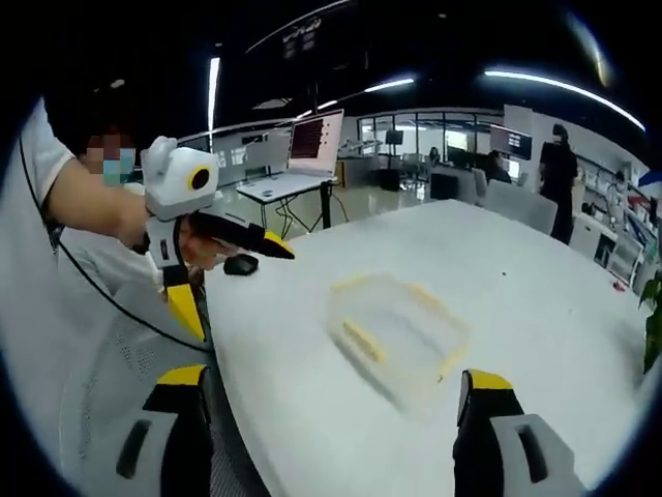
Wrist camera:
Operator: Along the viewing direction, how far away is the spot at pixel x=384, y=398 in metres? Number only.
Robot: 0.22
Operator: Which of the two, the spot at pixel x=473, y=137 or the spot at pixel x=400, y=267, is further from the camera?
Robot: spot at pixel x=473, y=137
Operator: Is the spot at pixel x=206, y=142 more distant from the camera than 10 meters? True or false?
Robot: false
